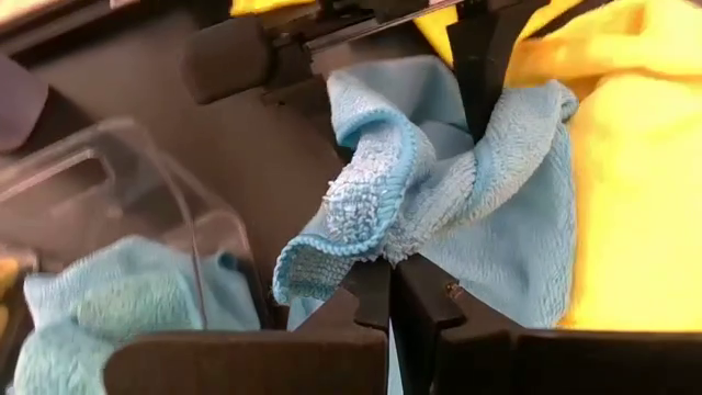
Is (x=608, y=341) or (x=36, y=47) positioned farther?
(x=36, y=47)

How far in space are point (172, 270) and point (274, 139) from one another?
5.43 inches

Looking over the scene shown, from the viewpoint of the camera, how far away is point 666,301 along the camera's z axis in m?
0.142

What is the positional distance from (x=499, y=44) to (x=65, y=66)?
1.626 feet

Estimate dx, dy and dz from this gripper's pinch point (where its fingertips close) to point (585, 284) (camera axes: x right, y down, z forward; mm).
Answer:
(91, 17, 44)

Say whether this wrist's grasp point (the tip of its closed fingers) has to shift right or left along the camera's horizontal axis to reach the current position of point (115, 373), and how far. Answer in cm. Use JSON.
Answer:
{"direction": "left", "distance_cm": 3.4}

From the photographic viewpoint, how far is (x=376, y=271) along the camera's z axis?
0.082 meters

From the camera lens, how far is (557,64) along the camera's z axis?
0.189m

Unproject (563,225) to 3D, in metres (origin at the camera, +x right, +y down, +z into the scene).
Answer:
(0.089, 0.010, 0.150)

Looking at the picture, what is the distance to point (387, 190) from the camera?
0.318ft

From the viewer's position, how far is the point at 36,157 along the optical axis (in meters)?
0.371

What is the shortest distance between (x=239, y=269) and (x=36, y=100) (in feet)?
1.082

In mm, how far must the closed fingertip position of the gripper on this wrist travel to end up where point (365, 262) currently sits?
24

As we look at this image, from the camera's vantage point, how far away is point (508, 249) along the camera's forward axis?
159 millimetres

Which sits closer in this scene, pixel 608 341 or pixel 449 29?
pixel 608 341

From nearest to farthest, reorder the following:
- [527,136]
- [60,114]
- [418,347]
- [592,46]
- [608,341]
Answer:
[608,341] → [418,347] → [527,136] → [592,46] → [60,114]

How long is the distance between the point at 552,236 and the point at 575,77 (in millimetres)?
93

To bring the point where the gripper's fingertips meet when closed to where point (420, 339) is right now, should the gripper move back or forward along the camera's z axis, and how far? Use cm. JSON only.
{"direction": "back", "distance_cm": 4.1}

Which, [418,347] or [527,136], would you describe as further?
[527,136]

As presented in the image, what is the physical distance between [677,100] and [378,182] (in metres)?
0.148

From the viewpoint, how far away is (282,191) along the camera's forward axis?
27.5cm

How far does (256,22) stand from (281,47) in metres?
0.014

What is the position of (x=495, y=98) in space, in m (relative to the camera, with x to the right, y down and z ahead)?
(0.071, -0.051, 0.177)

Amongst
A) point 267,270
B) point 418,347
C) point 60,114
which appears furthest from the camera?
point 60,114

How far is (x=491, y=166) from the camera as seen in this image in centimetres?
13.5

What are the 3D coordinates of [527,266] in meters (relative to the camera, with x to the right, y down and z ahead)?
(0.075, 0.028, 0.153)

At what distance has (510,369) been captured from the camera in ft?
0.121
